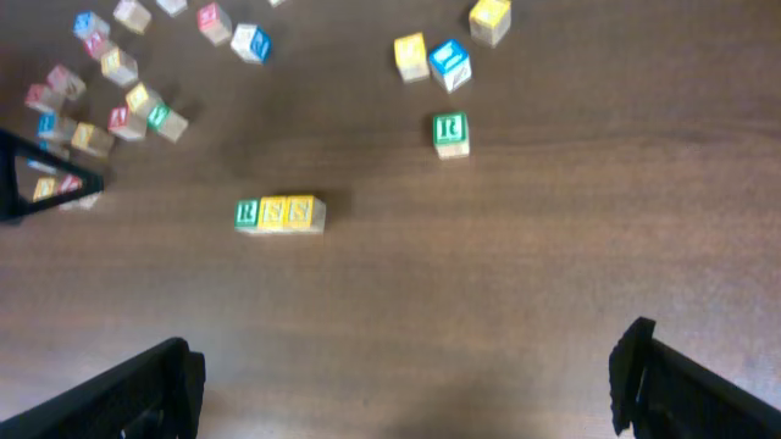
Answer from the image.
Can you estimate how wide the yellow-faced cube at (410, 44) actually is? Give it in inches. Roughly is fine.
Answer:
1
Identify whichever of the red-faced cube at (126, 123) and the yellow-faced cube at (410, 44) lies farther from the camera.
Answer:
red-faced cube
